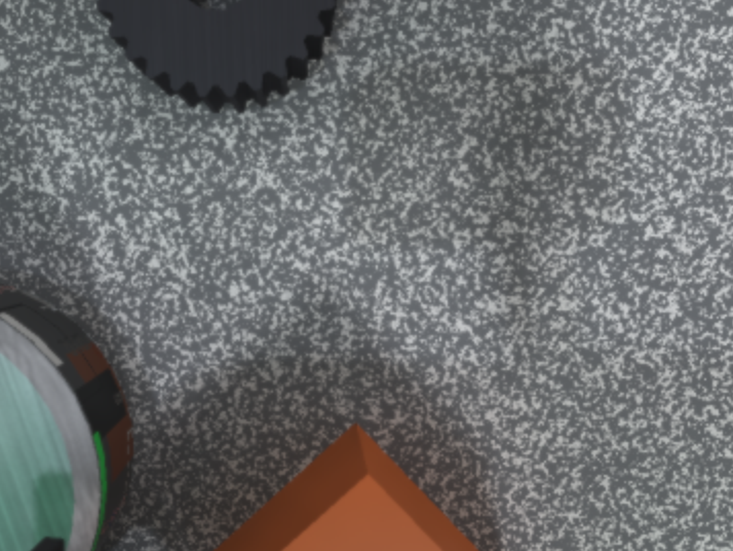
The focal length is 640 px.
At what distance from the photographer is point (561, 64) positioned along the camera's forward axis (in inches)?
6.38

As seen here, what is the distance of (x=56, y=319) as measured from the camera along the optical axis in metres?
0.144

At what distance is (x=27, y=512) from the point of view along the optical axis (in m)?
0.123

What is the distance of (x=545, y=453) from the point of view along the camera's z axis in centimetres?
16.9

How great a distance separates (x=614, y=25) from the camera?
0.534ft

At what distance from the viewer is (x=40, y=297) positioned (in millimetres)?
154

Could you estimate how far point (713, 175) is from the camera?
0.167 meters

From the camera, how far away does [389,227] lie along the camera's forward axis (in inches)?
6.34

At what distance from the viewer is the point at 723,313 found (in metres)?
0.170
